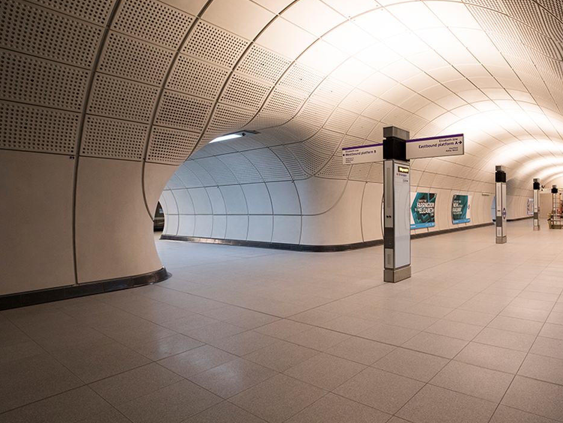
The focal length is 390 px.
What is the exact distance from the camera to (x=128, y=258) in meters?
8.58

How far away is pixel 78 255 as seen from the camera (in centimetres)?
774

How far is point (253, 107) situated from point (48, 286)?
5.96 m

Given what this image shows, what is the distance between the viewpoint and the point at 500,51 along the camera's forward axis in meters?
8.99

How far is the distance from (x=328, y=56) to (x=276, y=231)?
28.0ft

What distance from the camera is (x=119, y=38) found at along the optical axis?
21.3 ft

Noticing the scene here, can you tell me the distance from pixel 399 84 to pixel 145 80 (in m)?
7.65

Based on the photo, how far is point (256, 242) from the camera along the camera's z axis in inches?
666

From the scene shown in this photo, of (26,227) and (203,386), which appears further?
(26,227)

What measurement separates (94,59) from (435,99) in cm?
1133

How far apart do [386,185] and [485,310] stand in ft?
11.6

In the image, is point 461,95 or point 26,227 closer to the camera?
point 26,227

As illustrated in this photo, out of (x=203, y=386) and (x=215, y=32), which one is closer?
(x=203, y=386)

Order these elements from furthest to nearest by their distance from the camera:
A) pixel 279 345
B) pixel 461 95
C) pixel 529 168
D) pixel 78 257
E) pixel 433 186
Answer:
pixel 529 168 > pixel 433 186 > pixel 461 95 > pixel 78 257 > pixel 279 345

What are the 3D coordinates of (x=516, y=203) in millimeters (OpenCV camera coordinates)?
(24907, -893, 40611)

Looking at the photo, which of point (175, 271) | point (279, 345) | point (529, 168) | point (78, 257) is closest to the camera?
point (279, 345)

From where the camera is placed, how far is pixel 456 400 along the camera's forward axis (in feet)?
10.8

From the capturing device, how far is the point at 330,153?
44.8 ft

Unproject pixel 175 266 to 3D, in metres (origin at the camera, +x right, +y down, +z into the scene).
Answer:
(-3.14, 1.63, 11.45)

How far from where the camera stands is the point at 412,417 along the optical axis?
10.1ft

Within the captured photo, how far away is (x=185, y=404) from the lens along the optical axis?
3329mm

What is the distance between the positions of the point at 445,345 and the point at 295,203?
10899 mm

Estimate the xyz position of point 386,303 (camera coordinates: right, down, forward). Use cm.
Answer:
(185, 161, 678)
